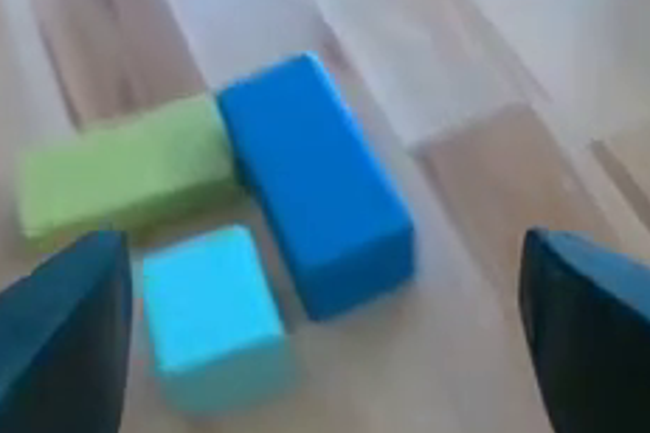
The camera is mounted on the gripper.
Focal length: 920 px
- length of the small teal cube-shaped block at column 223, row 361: 1.6 in
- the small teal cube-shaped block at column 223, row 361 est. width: 1.2 in
